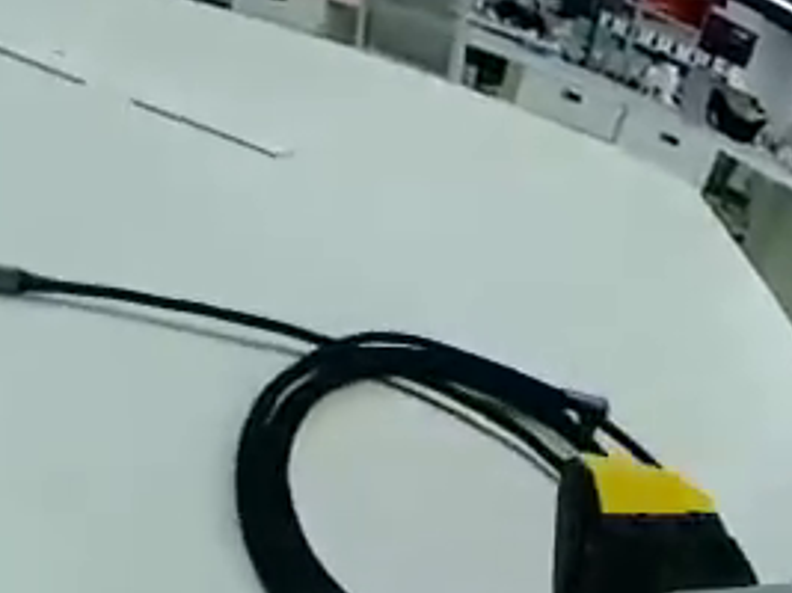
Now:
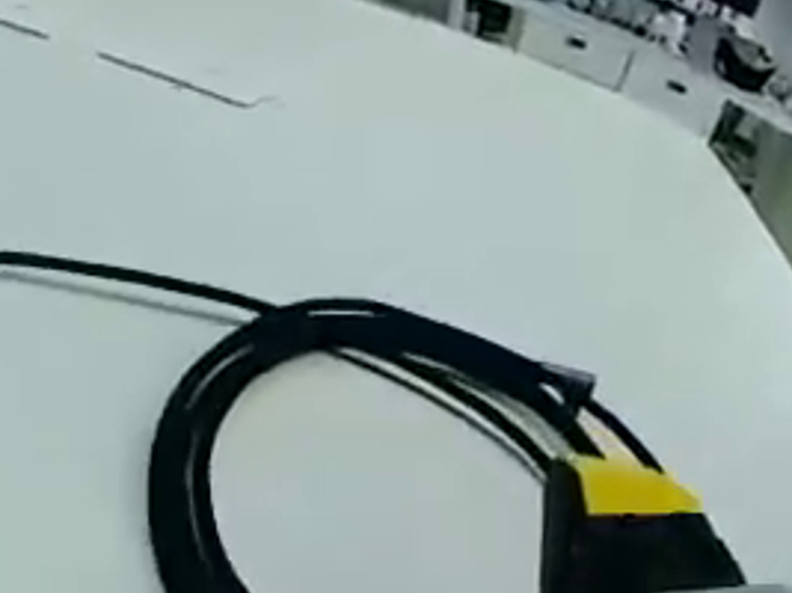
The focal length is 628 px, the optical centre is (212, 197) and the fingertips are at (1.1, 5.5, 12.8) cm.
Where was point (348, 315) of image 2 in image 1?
[394, 347]
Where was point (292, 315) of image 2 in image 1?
[346, 347]
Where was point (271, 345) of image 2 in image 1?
[329, 373]
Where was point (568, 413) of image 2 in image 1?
[585, 432]
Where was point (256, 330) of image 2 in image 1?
[315, 360]
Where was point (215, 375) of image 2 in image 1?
[285, 397]
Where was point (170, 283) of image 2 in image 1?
[234, 315]
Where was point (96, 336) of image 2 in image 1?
[162, 363]
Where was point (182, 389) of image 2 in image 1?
[259, 409]
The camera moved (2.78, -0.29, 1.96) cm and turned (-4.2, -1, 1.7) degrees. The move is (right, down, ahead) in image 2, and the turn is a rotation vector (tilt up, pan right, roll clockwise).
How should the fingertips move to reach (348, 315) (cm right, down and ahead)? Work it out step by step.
Match in image 1: (394, 347)
Lens distortion: too large to triangulate
Depth ≈ 21.1 cm
Right of the camera ≈ 4.7 cm
Down from the camera ≈ 4.1 cm
Offset = (right, down, depth) - fingertips = (4.7, 4.1, 21.1) - (1.1, 5.5, 12.8) = (3.6, -1.4, 8.3) cm
Would closing now pinch that exact spot? no
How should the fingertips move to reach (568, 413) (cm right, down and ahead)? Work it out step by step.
Match in image 1: (585, 432)
Lens distortion: too large to triangulate
Depth ≈ 18.1 cm
Right of the camera ≈ 12.2 cm
Down from the camera ≈ 7.4 cm
Offset = (right, down, depth) - fingertips = (12.2, 7.4, 18.1) - (1.1, 5.5, 12.8) = (11.1, 1.9, 5.3) cm
Would closing now pinch that exact spot? no
